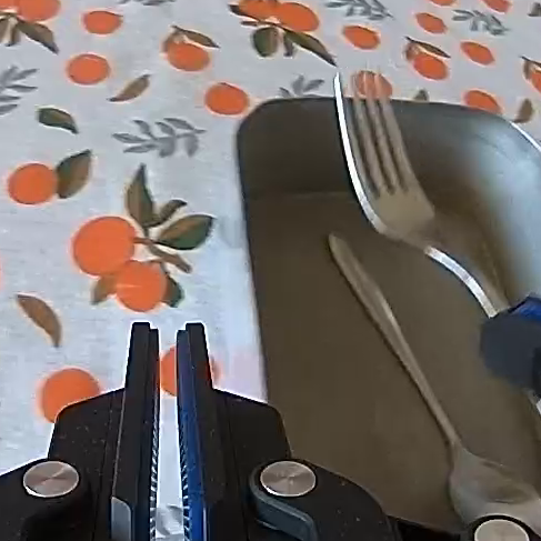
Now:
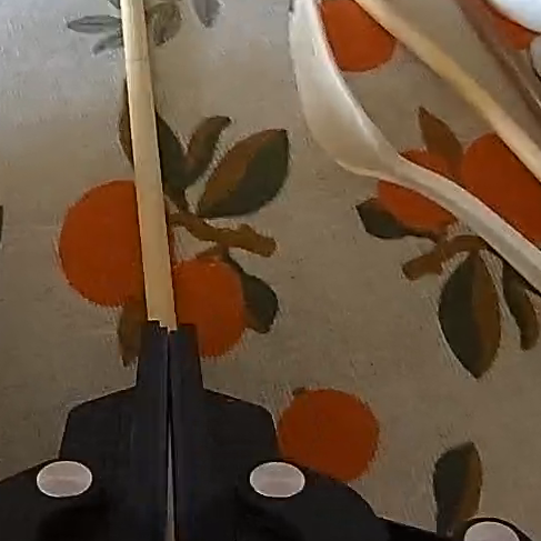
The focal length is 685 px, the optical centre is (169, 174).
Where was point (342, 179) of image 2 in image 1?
out of view
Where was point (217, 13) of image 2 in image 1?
out of view
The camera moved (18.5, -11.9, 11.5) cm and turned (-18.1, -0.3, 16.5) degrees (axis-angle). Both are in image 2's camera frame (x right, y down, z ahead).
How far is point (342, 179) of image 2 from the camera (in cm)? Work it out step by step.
Match in image 1: out of view, so can't triangulate
Estimated depth ~ 14.6 cm
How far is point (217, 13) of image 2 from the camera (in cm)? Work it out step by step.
Match in image 1: out of view, so can't triangulate
Estimated depth ~ 16.5 cm
